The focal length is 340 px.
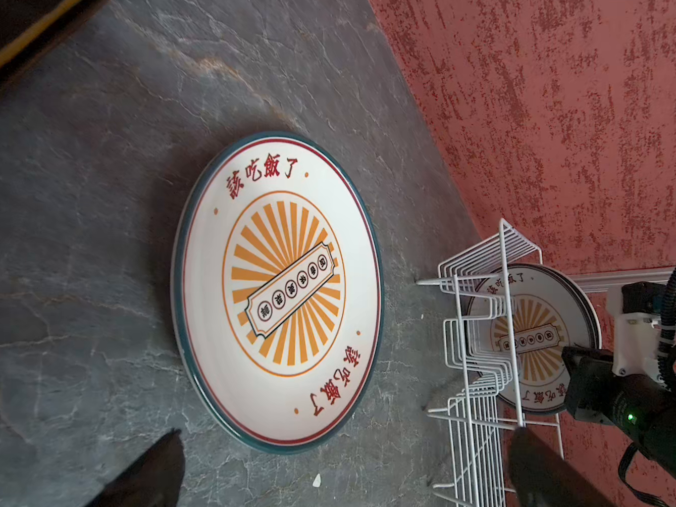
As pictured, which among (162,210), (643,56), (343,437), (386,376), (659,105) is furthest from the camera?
(659,105)

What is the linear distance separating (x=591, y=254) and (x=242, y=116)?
32.37 inches

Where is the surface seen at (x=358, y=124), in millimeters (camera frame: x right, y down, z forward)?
(23, -130, 369)

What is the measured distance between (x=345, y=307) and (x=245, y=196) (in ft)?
0.426

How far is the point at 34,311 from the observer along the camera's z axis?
140mm

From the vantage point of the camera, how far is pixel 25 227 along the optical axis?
0.141 metres

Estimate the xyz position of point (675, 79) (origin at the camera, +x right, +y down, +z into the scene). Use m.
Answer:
(0.431, -0.208, 0.424)

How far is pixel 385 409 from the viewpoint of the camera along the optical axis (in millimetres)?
346

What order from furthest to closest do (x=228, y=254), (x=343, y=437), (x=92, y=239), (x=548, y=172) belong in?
(x=548, y=172) > (x=343, y=437) > (x=228, y=254) > (x=92, y=239)

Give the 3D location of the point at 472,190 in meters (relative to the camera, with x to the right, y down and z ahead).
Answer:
(0.269, -0.118, 0.672)

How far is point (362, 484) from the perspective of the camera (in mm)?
303

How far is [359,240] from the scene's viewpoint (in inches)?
12.37

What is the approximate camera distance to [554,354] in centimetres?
46.9

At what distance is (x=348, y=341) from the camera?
29.3 cm

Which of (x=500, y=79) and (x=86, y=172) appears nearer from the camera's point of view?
(x=86, y=172)

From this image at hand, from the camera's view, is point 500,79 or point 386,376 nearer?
point 386,376

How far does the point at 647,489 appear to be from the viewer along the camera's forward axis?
60.4cm

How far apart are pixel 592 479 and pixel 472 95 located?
2.350 ft

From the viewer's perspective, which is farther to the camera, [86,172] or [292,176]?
[292,176]

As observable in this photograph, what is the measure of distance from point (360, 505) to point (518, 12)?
0.534m

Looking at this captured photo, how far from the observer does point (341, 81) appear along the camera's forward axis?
0.350m

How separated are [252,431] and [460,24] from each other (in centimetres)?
49.3

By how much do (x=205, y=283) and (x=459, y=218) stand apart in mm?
531
